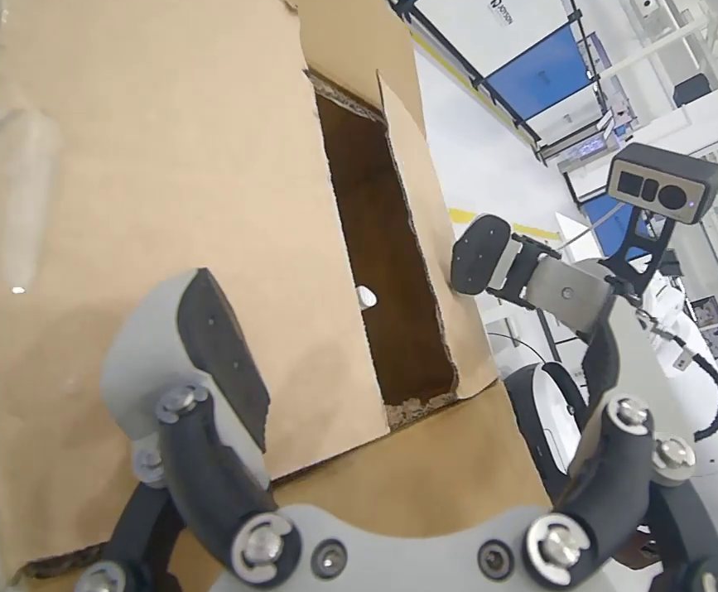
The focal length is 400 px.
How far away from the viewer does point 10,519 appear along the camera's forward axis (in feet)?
0.35

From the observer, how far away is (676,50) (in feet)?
18.59

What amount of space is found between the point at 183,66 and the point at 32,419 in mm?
152

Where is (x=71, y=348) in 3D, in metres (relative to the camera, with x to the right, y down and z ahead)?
(-0.087, 0.016, 0.128)

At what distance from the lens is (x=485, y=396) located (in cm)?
29.5

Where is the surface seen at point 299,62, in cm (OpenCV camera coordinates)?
(-3.7, -14.2, 23.9)

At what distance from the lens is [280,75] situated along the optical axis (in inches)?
8.81

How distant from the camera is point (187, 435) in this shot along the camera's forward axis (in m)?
0.08

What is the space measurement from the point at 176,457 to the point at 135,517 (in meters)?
0.02

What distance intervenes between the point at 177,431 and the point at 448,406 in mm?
210

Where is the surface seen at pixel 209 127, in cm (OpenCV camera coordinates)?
(-6.8, -7.6, 18.3)

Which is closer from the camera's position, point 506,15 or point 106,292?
point 106,292

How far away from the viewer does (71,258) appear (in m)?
0.13

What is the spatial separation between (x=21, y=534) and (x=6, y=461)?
0.062 feet

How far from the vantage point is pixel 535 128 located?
5.22 meters

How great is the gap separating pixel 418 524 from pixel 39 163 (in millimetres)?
212

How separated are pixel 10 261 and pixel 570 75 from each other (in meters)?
5.26

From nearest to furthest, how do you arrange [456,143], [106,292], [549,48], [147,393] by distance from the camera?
1. [147,393]
2. [106,292]
3. [456,143]
4. [549,48]

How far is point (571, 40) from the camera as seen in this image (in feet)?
11.29

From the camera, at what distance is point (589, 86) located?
4.40 m

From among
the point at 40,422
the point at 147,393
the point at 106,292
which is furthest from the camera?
the point at 106,292

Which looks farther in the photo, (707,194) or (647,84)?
(647,84)

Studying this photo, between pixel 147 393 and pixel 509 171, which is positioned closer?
pixel 147 393
